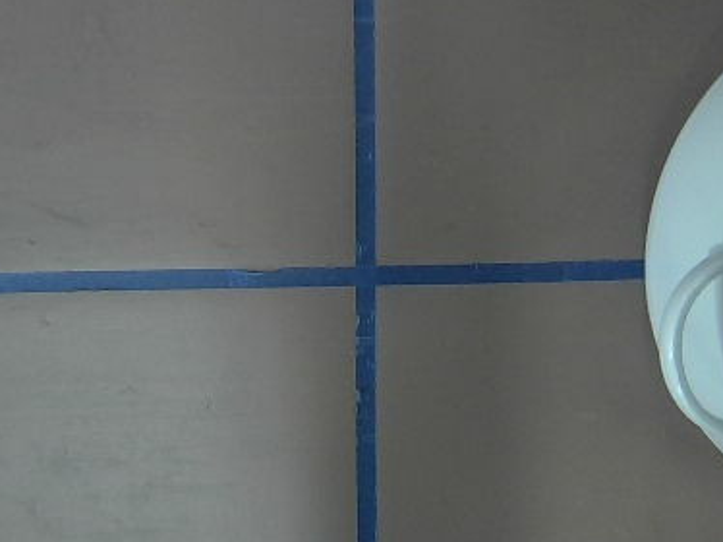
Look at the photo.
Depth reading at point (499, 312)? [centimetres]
It's roughly 45 cm from the lens.
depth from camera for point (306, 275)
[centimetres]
That's 44 cm.
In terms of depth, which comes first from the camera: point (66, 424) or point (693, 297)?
Point (693, 297) is the nearer one.
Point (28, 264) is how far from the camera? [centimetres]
The camera is 42 cm from point (28, 264).
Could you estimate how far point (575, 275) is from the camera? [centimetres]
Somewhere near 45 cm.
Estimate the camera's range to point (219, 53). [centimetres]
Estimated at 42 cm.
